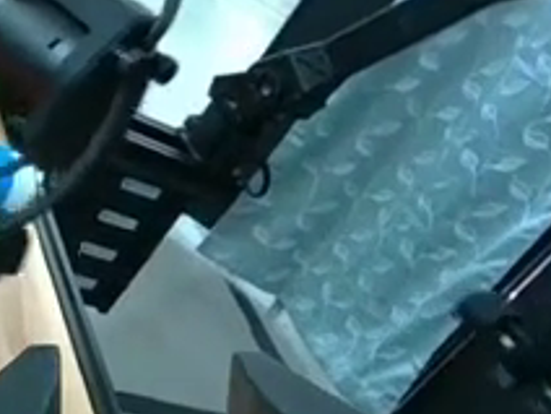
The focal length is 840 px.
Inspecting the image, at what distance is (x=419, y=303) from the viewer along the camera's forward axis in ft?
8.07

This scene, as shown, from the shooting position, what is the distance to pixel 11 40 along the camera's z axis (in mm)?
329

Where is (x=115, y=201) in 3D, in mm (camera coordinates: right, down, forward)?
(-161, -6, 836)

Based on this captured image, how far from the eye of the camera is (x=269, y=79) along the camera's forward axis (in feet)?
2.81

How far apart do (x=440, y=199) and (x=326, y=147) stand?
0.38 metres

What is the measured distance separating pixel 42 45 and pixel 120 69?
33mm

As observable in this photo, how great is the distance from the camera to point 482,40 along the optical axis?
245.0 cm

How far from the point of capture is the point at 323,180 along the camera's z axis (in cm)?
267.4

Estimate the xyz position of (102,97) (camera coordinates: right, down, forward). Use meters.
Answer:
(-0.071, -0.045, 0.342)

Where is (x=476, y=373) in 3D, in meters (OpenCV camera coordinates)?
(0.507, 0.437, 2.345)

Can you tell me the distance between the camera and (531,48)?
2.38 m

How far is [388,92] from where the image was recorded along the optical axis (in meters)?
2.57

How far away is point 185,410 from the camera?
2.07 meters

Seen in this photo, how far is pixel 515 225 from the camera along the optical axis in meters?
2.33

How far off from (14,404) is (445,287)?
2.39m
